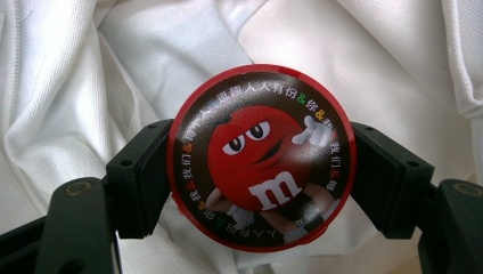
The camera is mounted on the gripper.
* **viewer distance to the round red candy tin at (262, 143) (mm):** 70
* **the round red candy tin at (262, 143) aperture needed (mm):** 56
